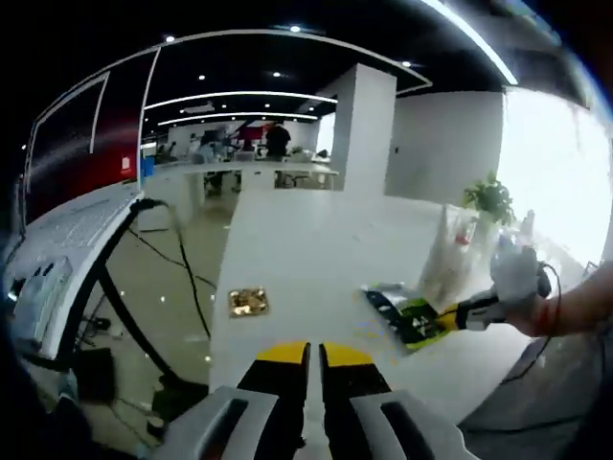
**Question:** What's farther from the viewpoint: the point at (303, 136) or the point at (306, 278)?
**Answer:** the point at (303, 136)

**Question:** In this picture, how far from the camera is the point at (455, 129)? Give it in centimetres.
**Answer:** 186.9cm

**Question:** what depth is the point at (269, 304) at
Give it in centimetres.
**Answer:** 31.5cm

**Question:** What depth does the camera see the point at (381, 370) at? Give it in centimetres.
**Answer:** 21.8cm

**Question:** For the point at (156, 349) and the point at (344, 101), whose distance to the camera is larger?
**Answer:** the point at (344, 101)

